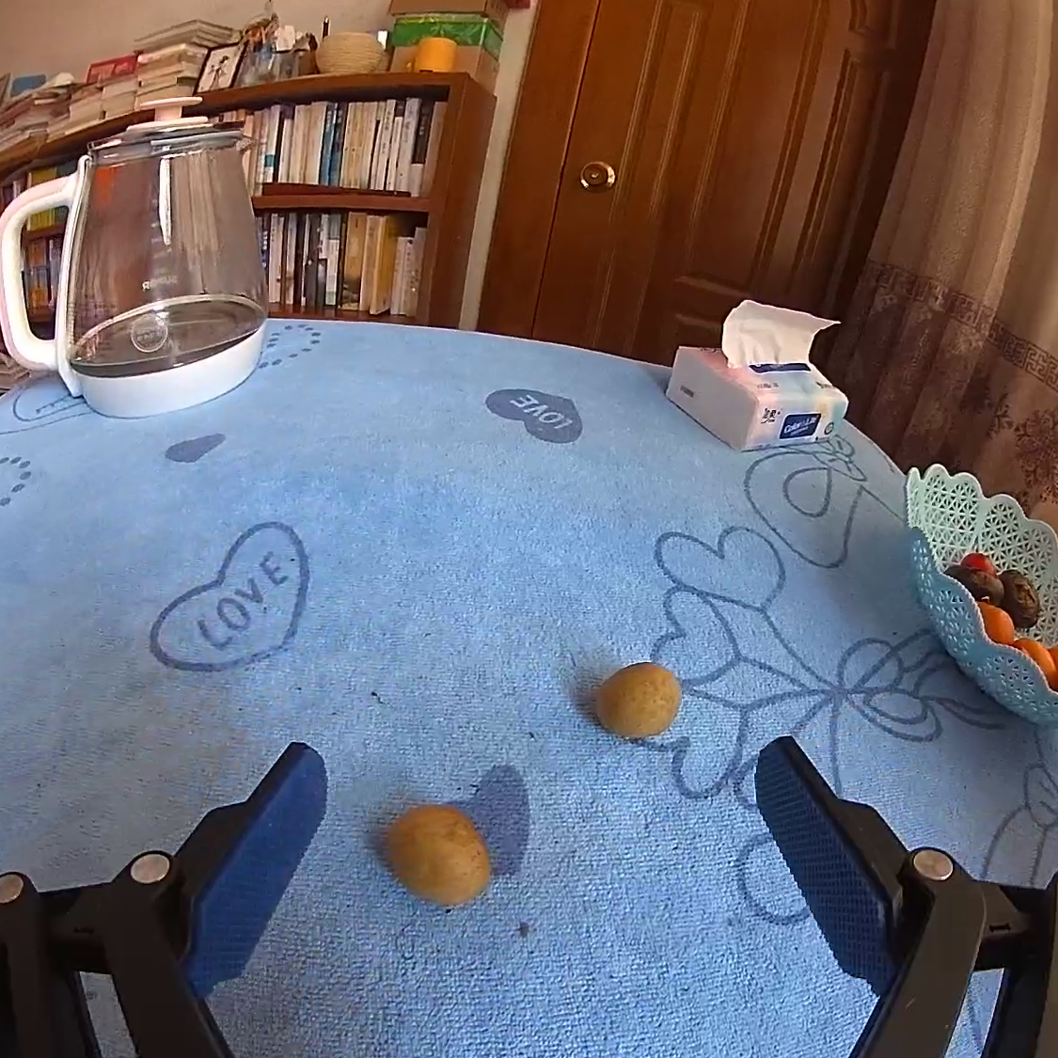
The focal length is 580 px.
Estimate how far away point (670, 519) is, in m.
0.293
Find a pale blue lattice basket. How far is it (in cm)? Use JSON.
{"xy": [951, 518], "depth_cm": 32.4}
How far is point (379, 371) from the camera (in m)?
0.375
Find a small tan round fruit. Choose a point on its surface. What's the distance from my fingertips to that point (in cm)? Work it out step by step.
Where the fingertips would meet: pixel (540, 735), depth: about 13.1 cm
Small tan round fruit: pixel (638, 701), depth: about 18.0 cm
Ahead = object depth - fingertip depth = 18.0 - 13.1 = 4.9 cm
Right of the fingertips: about 3.1 cm
Down from the fingertips: about 0.2 cm
Distance = sqrt(ahead^2 + right^2 + down^2) = sqrt(4.9^2 + 3.1^2 + 0.2^2) = 5.8 cm
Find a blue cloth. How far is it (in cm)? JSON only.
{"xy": [392, 556], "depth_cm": 23.5}
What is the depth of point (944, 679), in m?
0.244
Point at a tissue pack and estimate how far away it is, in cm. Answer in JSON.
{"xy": [768, 403], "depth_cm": 36.9}
